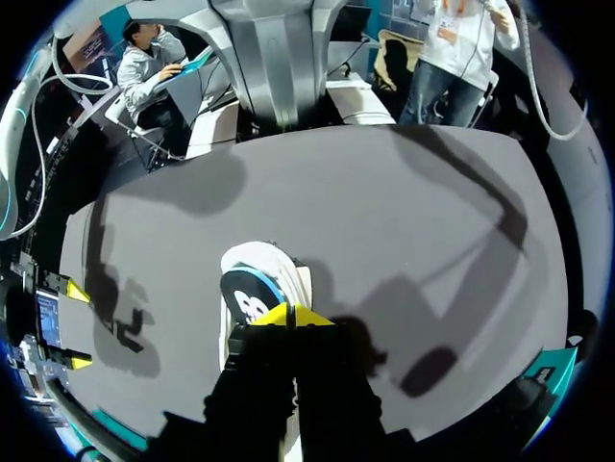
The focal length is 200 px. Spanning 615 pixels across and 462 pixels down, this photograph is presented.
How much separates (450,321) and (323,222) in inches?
9.70

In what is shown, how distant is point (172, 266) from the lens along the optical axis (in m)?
0.28

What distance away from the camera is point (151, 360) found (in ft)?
0.73

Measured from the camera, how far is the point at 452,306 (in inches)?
8.78

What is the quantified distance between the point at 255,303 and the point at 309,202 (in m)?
0.19

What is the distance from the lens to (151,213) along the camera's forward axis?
12.72 inches

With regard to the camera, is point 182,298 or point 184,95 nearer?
point 182,298

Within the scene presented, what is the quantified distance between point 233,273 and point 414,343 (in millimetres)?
248

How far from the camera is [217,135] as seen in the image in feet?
2.25

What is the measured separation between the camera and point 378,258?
0.858 ft

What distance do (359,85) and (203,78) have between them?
75.9 centimetres

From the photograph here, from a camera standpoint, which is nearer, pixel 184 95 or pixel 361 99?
pixel 361 99

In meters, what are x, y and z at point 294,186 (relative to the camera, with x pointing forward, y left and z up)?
(0.313, 0.010, 0.069)

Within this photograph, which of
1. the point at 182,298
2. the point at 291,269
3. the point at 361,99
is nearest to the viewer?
the point at 291,269

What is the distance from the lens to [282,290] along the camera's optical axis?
0.14 meters

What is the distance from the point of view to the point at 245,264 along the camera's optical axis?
0.473ft

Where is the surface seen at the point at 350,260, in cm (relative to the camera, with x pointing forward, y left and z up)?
(26.4, -6.6, -4.0)

